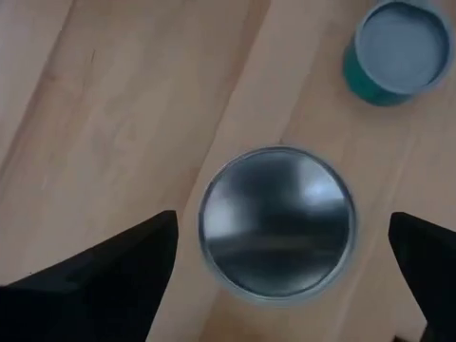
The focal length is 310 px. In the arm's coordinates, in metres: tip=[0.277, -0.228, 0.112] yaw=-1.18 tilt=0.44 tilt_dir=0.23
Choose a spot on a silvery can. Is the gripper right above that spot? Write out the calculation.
Silvery can: at (276, 223)
Spot straight below the gripper: (282, 224)
Offset right in the image ≈ -0.003 m
Offset up in the image ≈ 0.000 m
Image right, in the arm's axes = (cos(yaw), sin(yaw)) = (cos(-1.18), sin(-1.18)) = (0.381, -0.925)
Image up, in the arm's axes = (-sin(yaw), cos(yaw)) = (0.925, 0.381)
Move = offset right · image right + offset up · image up = -0.003 · (0.381, -0.925) + 0.000 · (0.925, 0.381) = (-0.001, 0.003) m
Target = tip + move = (0.277, -0.228) + (-0.001, 0.003) = (0.276, -0.225) m
Length of the move = √((-0.001)² + 0.003²) = 0.003 m
Lined up (within 0.02 m)? 0.003 < 0.02, so yes
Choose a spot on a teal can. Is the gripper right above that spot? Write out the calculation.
Teal can: at (400, 52)
Spot straight below the gripper: (282, 224)
Offset right in the image ≈ 0.089 m
Offset up in the image ≈ 0.109 m
Image right, in the arm's axes = (cos(yaw), sin(yaw)) = (cos(-1.18), sin(-1.18)) = (0.381, -0.925)
Image up, in the arm's axes = (-sin(yaw), cos(yaw)) = (0.925, 0.381)
Move = offset right · image right + offset up · image up = 0.089 · (0.381, -0.925) + 0.109 · (0.925, 0.381) = (0.135, -0.041) m
Target = tip + move = (0.277, -0.228) + (0.135, -0.041) = (0.412, -0.269) m
Length of the move = √(0.135² + (-0.041)²) = 0.141 m
Lined up (within 0.02 m)? 0.141 ≥ 0.02, so no
